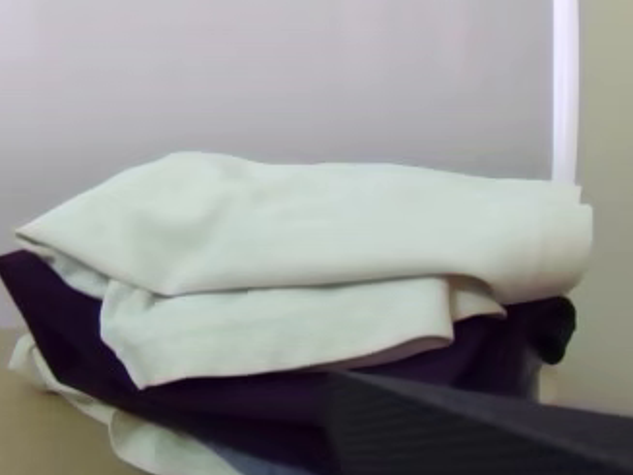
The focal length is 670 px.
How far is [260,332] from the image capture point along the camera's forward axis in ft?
0.96

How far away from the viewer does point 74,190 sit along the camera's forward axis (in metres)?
0.59

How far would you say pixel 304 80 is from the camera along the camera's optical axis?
63.9 cm

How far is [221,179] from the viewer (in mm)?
384

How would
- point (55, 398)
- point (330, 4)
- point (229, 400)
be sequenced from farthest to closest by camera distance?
1. point (330, 4)
2. point (55, 398)
3. point (229, 400)

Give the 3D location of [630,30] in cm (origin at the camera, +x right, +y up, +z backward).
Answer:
(38.8, 23.2, -70.4)

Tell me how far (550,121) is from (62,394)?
23.90 inches

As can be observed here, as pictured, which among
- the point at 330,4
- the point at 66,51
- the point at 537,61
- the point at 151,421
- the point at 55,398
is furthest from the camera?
the point at 537,61

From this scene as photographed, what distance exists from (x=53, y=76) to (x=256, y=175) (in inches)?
11.41

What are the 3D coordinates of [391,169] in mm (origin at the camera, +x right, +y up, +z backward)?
(44, 38, -384)

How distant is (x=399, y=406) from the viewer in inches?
3.55

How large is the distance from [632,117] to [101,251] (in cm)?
64.4

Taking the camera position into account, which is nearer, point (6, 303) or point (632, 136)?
point (6, 303)

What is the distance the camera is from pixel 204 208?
34.9cm

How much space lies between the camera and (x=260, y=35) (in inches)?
24.22

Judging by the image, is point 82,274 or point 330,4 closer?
point 82,274

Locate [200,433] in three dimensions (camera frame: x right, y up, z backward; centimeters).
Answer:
(-5.5, -9.8, -31.9)

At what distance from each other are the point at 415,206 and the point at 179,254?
0.13 meters

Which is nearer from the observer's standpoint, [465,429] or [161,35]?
[465,429]

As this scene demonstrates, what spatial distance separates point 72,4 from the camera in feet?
1.81

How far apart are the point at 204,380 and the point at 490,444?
24.4 centimetres

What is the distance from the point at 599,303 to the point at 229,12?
554mm

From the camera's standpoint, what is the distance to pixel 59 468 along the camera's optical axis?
1.076ft
